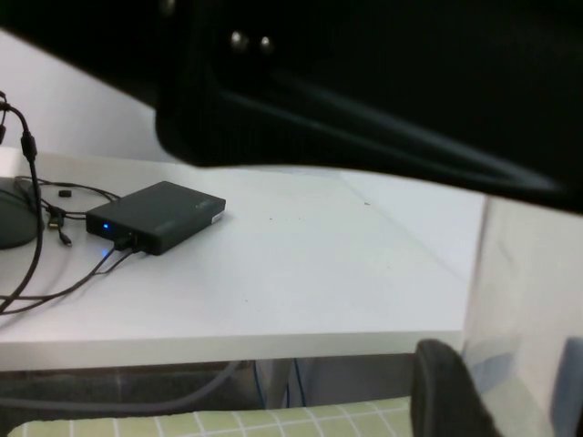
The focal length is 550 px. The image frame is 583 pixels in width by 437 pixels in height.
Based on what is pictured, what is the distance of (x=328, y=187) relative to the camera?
1.001 m

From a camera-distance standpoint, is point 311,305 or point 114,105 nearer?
point 311,305

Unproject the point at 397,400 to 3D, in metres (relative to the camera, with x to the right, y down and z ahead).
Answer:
(0.116, 0.180, 0.568)

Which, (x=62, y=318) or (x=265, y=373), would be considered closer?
(x=62, y=318)

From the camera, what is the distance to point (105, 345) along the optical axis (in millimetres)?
480

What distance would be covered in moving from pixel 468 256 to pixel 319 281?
21.8cm

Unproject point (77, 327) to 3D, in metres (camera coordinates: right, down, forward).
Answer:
(-0.181, 0.090, 0.487)

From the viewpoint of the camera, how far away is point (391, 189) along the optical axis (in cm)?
89.7

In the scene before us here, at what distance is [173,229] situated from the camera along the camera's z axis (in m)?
0.639

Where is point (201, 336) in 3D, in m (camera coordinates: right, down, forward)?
(-0.076, 0.103, 0.508)

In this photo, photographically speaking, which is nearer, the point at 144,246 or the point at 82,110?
the point at 144,246

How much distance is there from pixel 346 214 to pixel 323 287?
26.8 centimetres

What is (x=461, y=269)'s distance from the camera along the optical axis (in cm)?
74.0

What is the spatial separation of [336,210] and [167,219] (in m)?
0.327

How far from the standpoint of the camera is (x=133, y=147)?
1002mm

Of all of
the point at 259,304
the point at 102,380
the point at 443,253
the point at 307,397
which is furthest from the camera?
the point at 102,380

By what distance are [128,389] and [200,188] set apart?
581 millimetres

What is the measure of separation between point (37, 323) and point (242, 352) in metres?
0.184

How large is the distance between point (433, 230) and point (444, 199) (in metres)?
0.049

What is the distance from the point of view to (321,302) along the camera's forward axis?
605mm

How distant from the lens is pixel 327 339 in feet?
1.817

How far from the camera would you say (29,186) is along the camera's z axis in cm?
72.8

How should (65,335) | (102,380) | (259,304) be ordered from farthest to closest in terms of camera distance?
1. (102,380)
2. (259,304)
3. (65,335)
